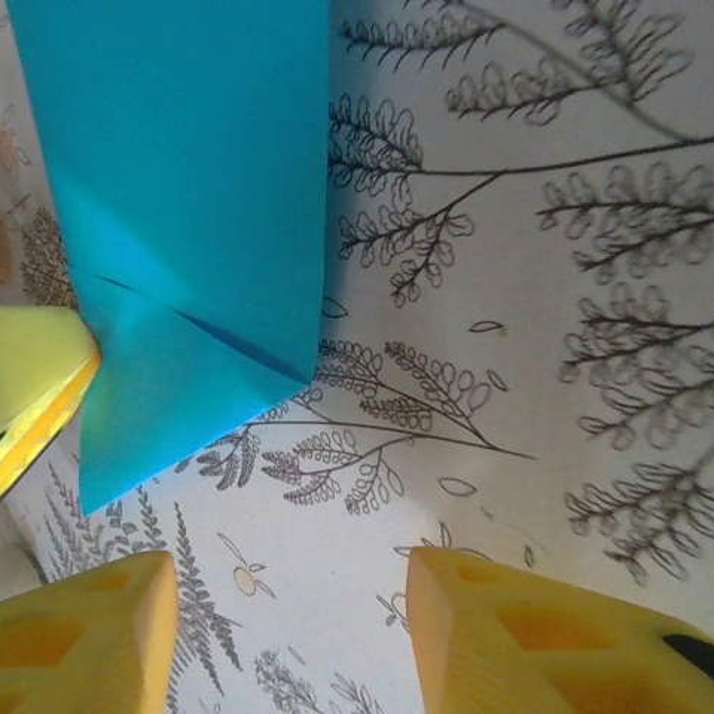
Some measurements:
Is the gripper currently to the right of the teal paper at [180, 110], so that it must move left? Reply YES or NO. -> YES
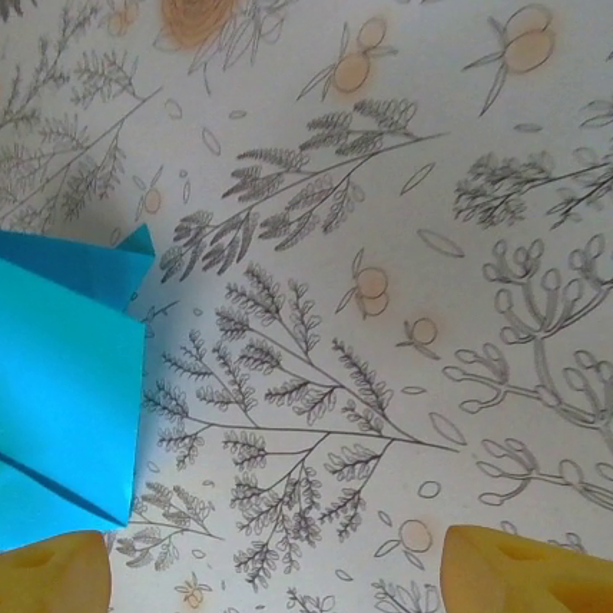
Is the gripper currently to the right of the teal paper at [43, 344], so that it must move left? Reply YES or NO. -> YES
